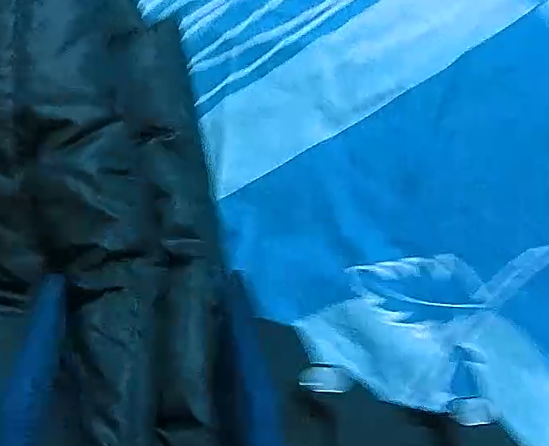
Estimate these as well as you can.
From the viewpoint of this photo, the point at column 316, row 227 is 15.2 cm away.
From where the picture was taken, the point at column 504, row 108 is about 14.2 cm away.
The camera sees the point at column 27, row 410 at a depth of 6.9 cm.
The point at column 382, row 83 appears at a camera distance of 16.1 cm.
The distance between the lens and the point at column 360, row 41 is 17.0 cm.
